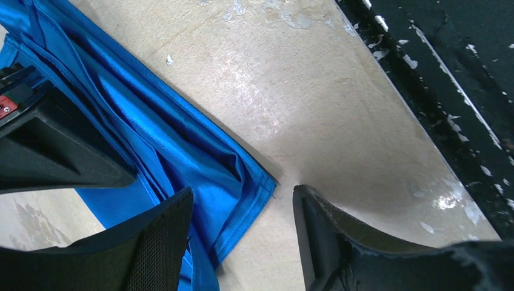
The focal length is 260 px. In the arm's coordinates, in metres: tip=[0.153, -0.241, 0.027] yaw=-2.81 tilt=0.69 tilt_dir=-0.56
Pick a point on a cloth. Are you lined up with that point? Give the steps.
Cloth: pixel (182, 154)
Going straight down, the gripper lands at: (260, 181)
Error right in the image ≈ -0.052 m
Error up in the image ≈ 0.012 m
Image right, in the arm's axes = (cos(yaw), sin(yaw)) = (cos(-2.81), sin(-2.81)) = (-0.946, -0.326)
Image up, in the arm's axes = (-sin(yaw), cos(yaw)) = (0.326, -0.946)
Move = error right × image right + error up × image up = -0.052 × (-0.946, -0.326) + 0.012 × (0.326, -0.946) = (0.053, 0.006) m
Goal = tip + move = (0.153, -0.241) + (0.053, 0.006) = (0.206, -0.235) m
Length of the move = √(0.053² + 0.006²) = 0.053 m
Lined up (within 0.02 m)? 0.053 ≥ 0.02, so no
